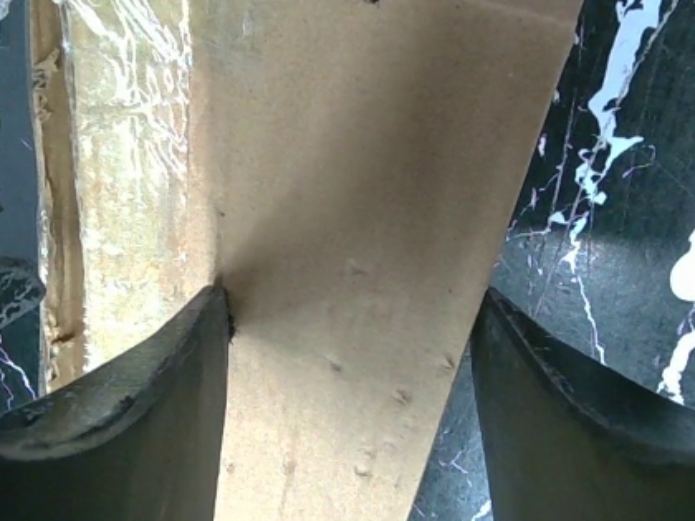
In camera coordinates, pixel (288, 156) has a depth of 120 mm.
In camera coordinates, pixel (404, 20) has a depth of 98 mm.
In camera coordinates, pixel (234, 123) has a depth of 121 mm.
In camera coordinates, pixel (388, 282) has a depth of 124 mm.
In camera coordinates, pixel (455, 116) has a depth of 103 mm.
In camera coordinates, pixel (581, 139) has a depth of 148 mm.
